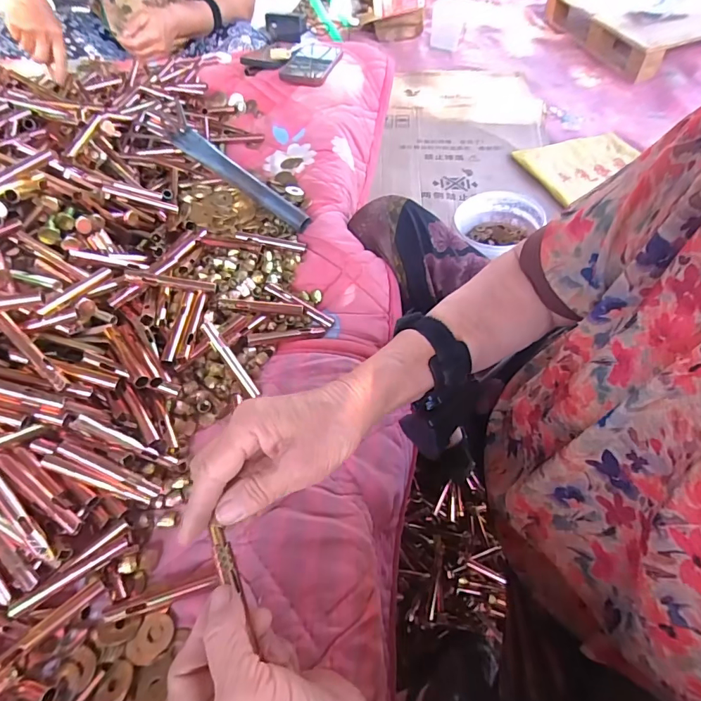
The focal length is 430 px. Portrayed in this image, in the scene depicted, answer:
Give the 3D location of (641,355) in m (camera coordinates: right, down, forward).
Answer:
(0.172, 0.003, 0.253)

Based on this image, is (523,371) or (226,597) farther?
(523,371)

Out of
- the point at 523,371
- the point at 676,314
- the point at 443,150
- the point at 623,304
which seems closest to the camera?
the point at 676,314

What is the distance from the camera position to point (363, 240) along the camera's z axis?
529 millimetres

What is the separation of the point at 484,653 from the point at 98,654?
50.2cm

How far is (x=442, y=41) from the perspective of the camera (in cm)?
220.9

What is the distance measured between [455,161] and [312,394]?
147.7 centimetres

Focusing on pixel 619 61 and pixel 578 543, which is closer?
pixel 578 543

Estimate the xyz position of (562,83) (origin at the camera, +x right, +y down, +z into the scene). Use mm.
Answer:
(950, -1195, 1916)

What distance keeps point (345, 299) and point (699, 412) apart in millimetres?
333

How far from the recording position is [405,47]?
86.67 inches

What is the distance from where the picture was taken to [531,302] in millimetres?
343

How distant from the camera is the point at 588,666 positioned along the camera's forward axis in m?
0.327

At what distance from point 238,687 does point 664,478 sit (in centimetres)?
25.3

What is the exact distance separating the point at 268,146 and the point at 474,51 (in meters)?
2.062

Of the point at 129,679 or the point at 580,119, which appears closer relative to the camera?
the point at 129,679

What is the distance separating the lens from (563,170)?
1481mm

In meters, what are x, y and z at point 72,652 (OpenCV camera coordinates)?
(-0.191, 0.207, 0.293)

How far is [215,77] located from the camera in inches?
31.27

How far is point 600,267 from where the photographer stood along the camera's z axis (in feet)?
0.911

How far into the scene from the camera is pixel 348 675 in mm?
278

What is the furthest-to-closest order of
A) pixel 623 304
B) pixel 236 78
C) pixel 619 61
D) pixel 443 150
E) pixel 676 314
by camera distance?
1. pixel 619 61
2. pixel 443 150
3. pixel 236 78
4. pixel 623 304
5. pixel 676 314

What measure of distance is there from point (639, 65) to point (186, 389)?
2.359m
